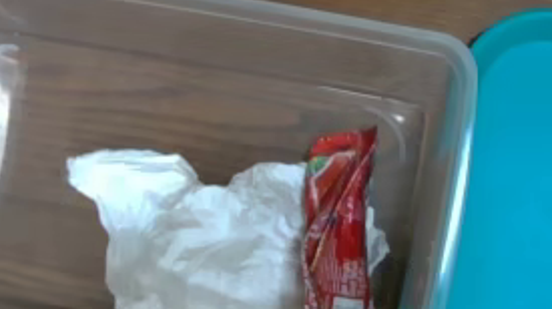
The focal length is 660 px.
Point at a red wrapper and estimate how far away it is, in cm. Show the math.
Position in the image: (342, 155)
Endpoints: (304, 250), (366, 249)
Apparent size = sqrt((366 - 304)^2 + (250 - 249)^2) = 62 px
Physical size ≈ 3.4 cm
Distance = focal length * physical size / apparent size = 660 * 3.4 / 62 = 36.2 cm
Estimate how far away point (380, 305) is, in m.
0.37
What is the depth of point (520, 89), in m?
0.38
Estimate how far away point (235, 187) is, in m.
0.36
